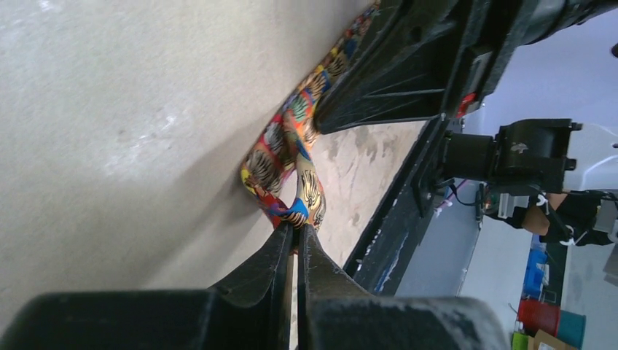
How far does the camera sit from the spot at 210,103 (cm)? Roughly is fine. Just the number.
15

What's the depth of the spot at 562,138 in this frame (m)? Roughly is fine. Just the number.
0.35

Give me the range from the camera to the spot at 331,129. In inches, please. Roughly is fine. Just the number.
8

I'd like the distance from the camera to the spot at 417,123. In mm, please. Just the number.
387

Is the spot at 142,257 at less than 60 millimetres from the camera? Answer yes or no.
no

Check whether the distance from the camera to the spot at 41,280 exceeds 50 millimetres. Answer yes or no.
yes

